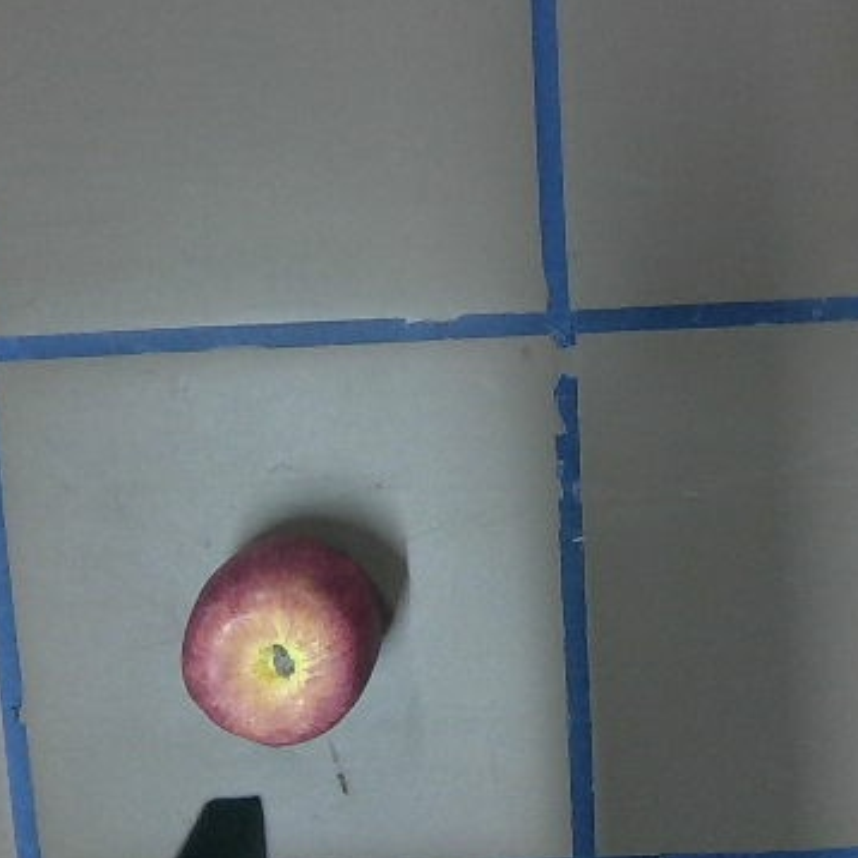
<question>Relative to the gripper, how far over to the left or right is the red apple? Tell me briefly.</question>
<answer>The off-center distance of the red apple from the gripper centerline is 3.9 inches left.</answer>
<question>Suppose you drive the end effector forward by 5.8 inches. Would you still come up short of the red apple?</question>
<answer>Yes.</answer>
